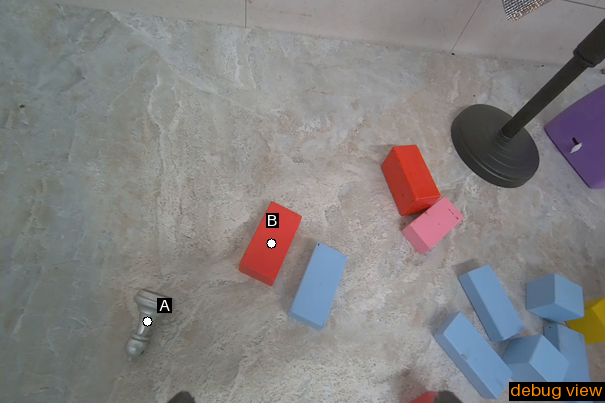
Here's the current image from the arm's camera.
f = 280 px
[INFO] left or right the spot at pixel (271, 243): Left
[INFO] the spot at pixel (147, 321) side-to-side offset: Left: 11 centimetres
